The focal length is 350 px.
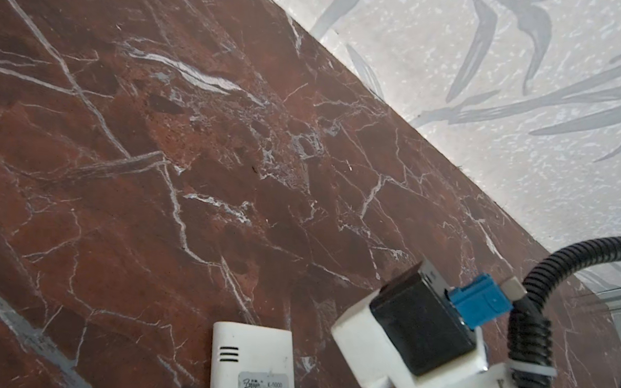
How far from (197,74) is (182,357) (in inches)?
8.27

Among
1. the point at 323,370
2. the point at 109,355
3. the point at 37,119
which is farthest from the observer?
the point at 323,370

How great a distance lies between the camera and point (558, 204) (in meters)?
0.686

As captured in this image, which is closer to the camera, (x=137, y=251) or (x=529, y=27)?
(x=137, y=251)

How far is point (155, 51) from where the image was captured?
271 mm

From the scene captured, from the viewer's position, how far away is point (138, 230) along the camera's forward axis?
7.94 inches

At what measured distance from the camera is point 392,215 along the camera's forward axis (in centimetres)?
40.6

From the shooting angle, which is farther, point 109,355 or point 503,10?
point 503,10

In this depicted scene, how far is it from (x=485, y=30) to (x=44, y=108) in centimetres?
49.7

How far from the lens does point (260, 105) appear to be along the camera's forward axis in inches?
13.05

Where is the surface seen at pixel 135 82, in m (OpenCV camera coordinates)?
(-0.130, -0.077, 0.245)

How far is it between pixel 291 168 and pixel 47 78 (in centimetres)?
19.6

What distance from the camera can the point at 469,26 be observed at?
19.19 inches

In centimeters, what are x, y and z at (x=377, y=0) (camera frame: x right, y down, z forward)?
(7.8, -22.5, 46.9)

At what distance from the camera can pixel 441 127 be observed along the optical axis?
1.948 feet

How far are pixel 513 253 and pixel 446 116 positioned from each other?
8.67 inches

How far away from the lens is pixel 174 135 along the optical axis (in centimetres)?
24.9

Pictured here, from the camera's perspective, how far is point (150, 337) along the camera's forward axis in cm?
18.2

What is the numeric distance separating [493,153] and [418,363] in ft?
1.817

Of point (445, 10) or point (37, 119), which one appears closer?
point (37, 119)

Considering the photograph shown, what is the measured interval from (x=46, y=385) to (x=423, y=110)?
0.554 metres

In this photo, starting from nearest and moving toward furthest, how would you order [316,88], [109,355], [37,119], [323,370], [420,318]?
1. [420,318]
2. [109,355]
3. [37,119]
4. [323,370]
5. [316,88]

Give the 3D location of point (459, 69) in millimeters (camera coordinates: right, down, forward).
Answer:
(195, -158, 526)
